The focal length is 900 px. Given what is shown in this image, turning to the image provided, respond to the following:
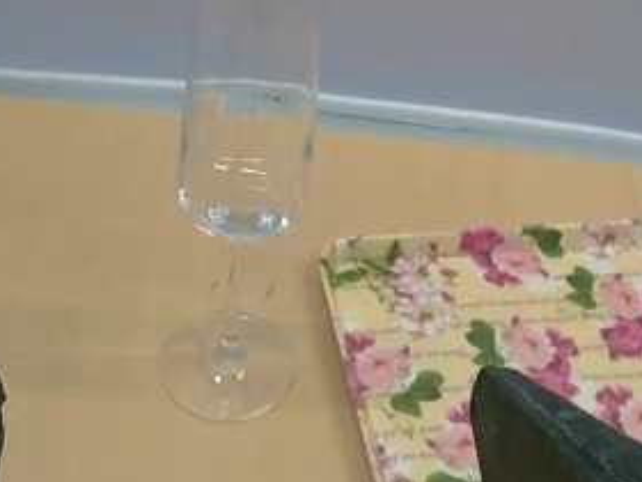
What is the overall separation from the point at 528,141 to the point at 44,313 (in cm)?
38.1

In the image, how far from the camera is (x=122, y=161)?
1.981ft

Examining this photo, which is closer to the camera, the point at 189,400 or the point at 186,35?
the point at 189,400

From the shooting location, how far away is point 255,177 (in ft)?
1.265

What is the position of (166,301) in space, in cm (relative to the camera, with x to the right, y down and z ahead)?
(-9.1, 3.6, 52.4)

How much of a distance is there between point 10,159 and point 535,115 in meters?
0.386

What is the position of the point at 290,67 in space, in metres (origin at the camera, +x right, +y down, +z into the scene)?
(-0.012, -0.067, 0.354)

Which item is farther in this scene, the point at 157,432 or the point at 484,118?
the point at 484,118

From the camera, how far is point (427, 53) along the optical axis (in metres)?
0.660

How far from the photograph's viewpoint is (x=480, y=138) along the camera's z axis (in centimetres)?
68.7

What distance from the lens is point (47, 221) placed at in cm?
55.8

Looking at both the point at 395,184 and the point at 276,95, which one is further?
the point at 395,184

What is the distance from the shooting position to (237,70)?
0.349 meters

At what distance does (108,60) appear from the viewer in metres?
0.668

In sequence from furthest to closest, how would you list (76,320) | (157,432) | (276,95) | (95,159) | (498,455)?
(95,159)
(76,320)
(157,432)
(276,95)
(498,455)

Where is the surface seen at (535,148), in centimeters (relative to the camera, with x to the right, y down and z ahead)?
(15.9, -6.9, 68.4)

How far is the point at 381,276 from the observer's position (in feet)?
1.814

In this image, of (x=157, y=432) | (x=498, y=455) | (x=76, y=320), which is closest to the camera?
(x=498, y=455)

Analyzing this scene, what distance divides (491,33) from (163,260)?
28.6 cm

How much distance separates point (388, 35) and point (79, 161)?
236mm

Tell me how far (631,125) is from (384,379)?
12.91 inches

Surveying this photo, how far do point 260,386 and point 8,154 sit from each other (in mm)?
249

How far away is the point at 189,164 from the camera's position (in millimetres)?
388
